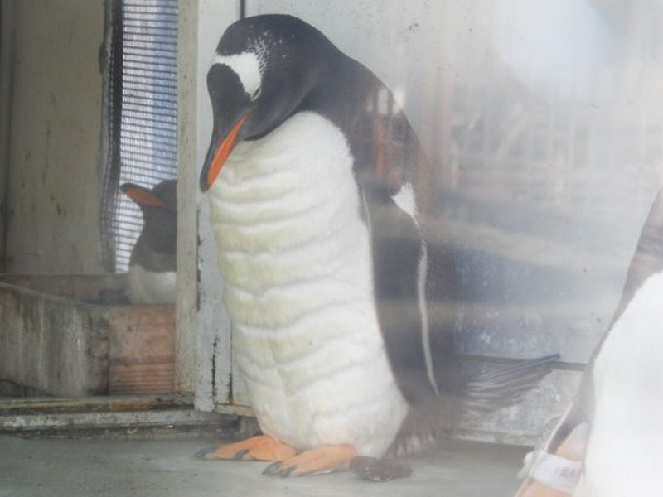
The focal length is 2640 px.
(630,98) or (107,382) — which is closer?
(630,98)

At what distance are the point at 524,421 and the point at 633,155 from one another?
0.58m

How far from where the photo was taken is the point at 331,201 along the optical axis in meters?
4.14

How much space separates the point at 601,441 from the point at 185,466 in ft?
5.56

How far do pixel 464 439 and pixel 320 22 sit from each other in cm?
81

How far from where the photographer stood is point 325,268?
4.16 m

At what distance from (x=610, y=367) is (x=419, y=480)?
4.64 feet

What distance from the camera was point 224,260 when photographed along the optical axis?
432cm

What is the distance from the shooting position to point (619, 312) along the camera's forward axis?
2891 mm

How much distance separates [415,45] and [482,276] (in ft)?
1.42

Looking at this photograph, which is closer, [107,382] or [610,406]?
[610,406]

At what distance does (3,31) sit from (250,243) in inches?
175

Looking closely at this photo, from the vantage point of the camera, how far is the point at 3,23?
8.47 metres

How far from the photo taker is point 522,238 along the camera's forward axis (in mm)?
4596

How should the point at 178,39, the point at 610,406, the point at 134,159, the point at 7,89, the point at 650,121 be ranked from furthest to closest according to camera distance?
the point at 7,89 > the point at 134,159 > the point at 178,39 > the point at 650,121 > the point at 610,406

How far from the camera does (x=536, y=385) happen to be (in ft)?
14.9

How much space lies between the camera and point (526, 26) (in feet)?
14.6

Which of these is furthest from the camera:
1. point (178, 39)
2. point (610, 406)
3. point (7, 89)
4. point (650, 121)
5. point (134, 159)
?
point (7, 89)

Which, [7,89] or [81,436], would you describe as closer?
[81,436]

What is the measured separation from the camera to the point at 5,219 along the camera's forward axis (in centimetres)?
852

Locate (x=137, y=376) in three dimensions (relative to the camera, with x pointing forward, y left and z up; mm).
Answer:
(5403, 396, -262)

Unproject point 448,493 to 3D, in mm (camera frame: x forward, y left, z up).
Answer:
(4112, -183, -381)

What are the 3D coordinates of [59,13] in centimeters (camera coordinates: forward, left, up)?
(754, 78, 67)
